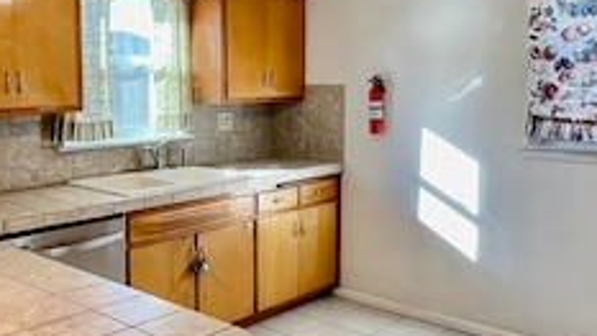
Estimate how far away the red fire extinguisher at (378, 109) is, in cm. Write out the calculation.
Opposite edges: (377, 74), (377, 136)
Real span ~ 39.5 cm
Apparent span = 136 - 74 = 62 px
Focal length ~ 660 px
Distance from the camera = focal length * real span / apparent span = 660 * 39.5 / 62 = 420.5 cm
